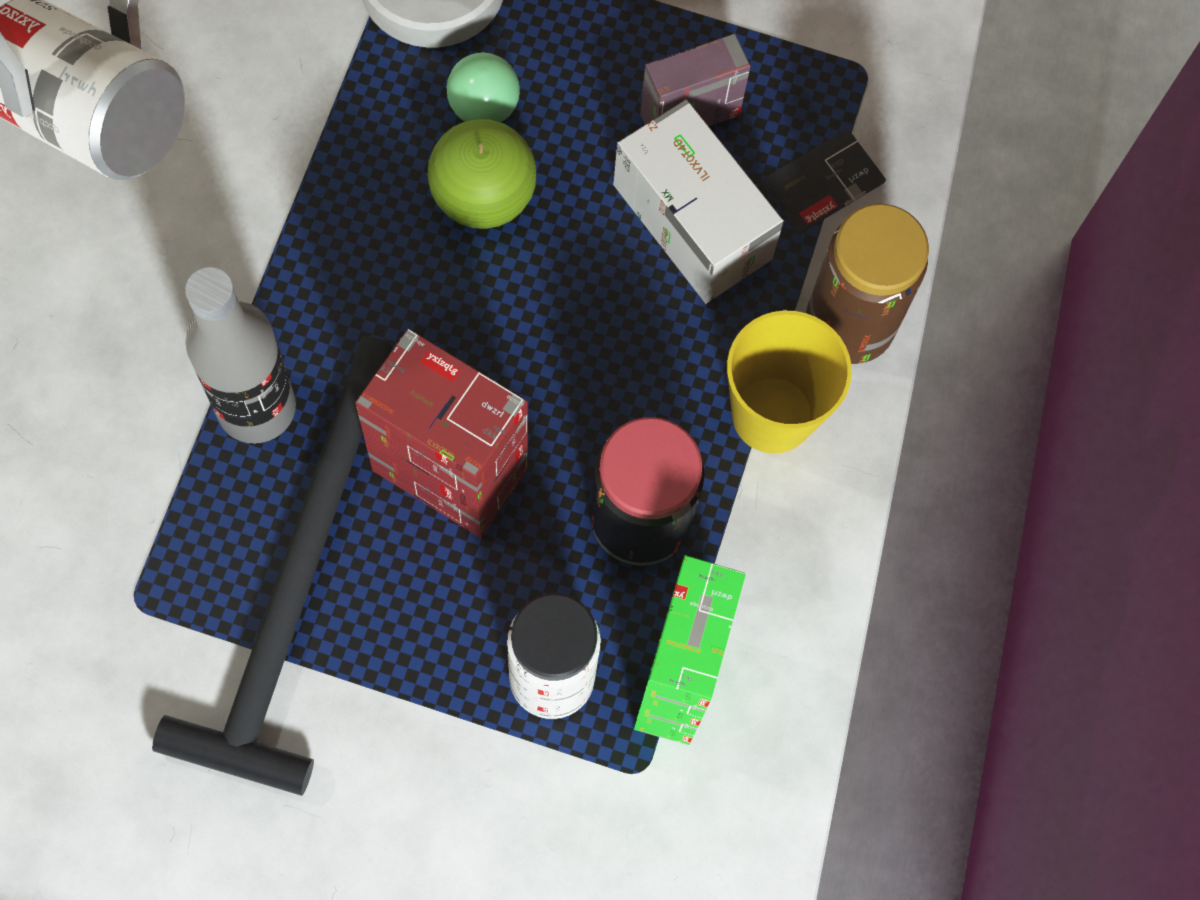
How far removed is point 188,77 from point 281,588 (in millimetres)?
432

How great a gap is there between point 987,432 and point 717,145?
93.7cm

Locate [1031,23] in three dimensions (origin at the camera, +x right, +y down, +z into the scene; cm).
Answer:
(54.0, -53.4, 249.9)

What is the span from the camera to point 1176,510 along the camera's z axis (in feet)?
5.377

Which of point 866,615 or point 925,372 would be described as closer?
point 866,615

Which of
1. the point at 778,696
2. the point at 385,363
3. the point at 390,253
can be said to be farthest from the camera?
the point at 390,253

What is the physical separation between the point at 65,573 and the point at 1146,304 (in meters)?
1.053

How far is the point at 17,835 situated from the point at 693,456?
0.543m

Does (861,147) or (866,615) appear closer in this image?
(866,615)

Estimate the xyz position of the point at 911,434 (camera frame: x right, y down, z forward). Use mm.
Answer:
(363, -18, 2330)

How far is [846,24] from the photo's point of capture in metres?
1.617

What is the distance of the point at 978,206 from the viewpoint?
2.421m

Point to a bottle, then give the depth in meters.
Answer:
(237, 360), 1.345 meters

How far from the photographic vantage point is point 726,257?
1.469 metres

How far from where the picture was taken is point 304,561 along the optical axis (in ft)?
4.726

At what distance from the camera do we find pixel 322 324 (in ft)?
4.993

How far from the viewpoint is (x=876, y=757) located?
2.214 meters

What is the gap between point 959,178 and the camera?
7.977 feet
